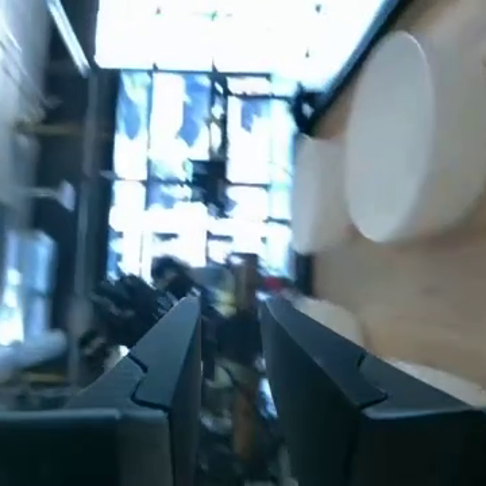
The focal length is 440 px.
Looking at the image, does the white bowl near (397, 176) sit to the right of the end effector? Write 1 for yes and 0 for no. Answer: 1
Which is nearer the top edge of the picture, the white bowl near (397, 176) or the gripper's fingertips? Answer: the white bowl near (397, 176)
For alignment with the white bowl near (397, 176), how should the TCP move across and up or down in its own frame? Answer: right 169 millimetres / down 28 millimetres
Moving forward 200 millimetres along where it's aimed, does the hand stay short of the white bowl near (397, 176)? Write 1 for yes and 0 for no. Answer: 1
